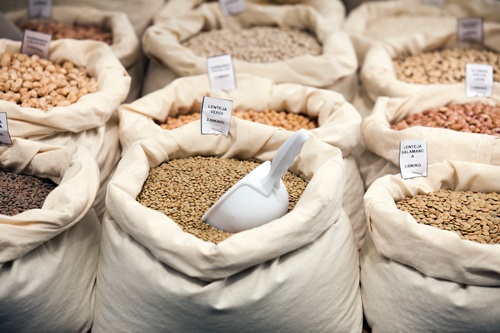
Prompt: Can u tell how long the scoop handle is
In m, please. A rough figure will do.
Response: 0.1m

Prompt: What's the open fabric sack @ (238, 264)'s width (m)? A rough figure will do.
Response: 0.4m

